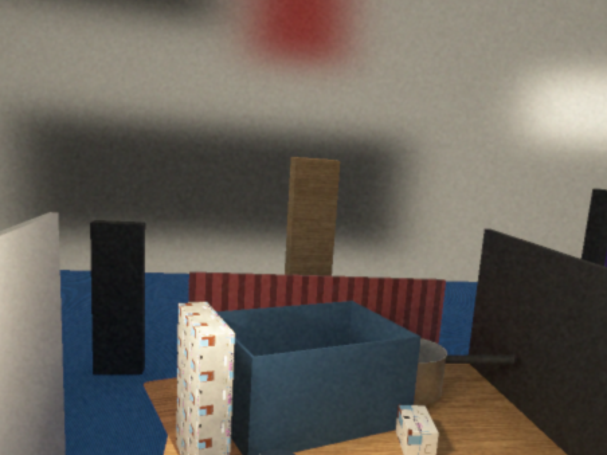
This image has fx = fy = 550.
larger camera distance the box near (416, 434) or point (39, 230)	point (39, 230)
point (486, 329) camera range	1541 millimeters
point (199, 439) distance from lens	926 millimeters
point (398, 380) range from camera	1190 millimeters
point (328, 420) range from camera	1124 millimeters
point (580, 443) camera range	1095 millimeters
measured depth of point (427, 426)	1104 millimeters
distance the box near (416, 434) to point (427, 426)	38 millimeters
